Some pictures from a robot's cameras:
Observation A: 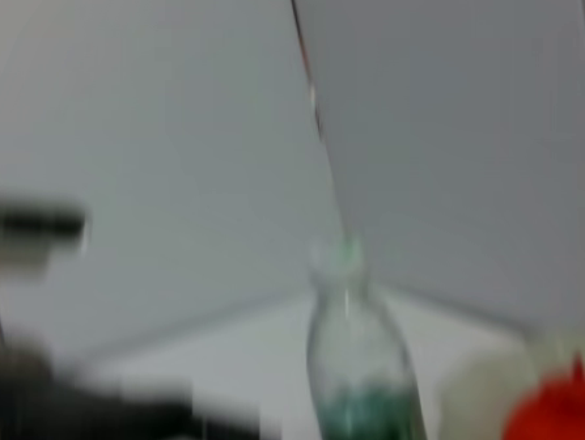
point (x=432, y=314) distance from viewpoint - 80.0 cm
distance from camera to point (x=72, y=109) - 80.4 cm
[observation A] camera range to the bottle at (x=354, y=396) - 42.8 cm
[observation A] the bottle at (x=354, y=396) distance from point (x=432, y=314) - 38.7 cm
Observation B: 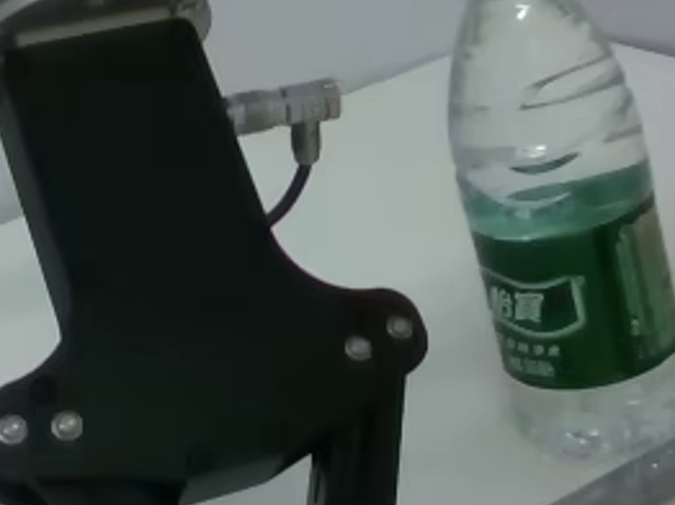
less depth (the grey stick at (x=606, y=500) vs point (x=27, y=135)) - Point (x=27, y=135)
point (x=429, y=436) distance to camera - 54.8 cm
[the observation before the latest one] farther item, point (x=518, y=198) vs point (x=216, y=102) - Point (x=216, y=102)
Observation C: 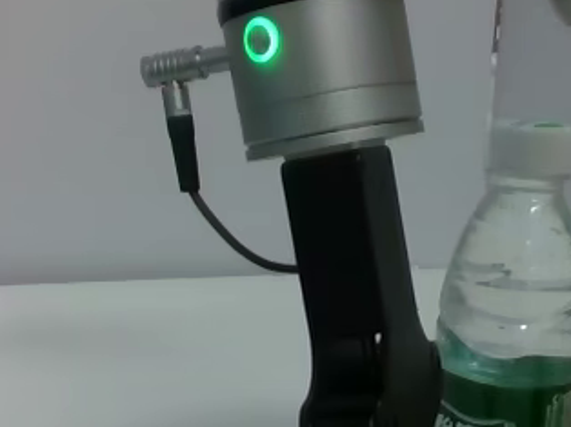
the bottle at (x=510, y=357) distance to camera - 40.2 cm
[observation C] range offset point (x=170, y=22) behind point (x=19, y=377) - 19.4 cm
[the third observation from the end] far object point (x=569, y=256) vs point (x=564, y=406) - Point (x=569, y=256)
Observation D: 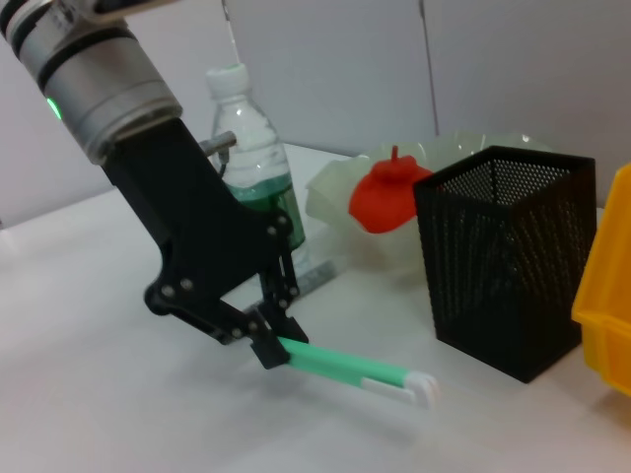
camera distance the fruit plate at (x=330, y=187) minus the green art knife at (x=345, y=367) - 25.2 cm
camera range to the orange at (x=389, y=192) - 49.8 cm
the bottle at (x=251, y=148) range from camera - 45.3 cm
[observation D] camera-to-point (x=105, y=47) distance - 28.1 cm
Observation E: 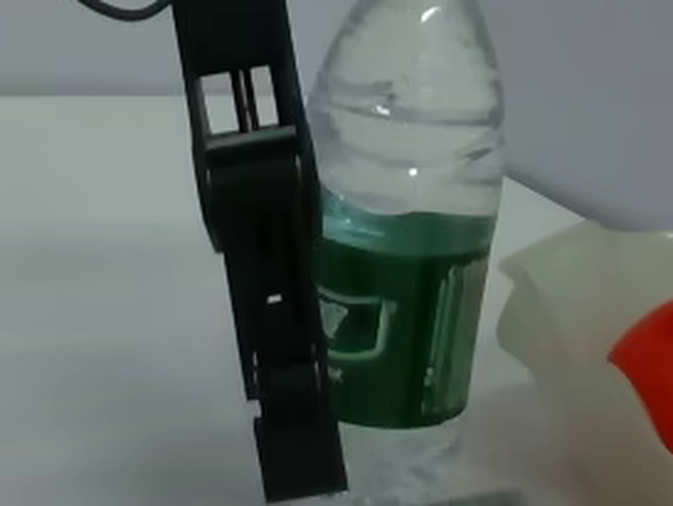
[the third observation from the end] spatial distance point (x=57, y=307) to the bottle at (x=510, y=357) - 43.5 cm
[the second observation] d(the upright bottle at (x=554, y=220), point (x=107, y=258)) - 19.9 cm
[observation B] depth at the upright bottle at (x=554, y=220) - 47.3 cm
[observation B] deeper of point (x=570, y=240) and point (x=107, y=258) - Point (x=570, y=240)
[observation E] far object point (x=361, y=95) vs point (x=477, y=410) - Point (x=477, y=410)
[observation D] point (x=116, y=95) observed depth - 28.0 cm
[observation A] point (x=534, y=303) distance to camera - 69.5 cm
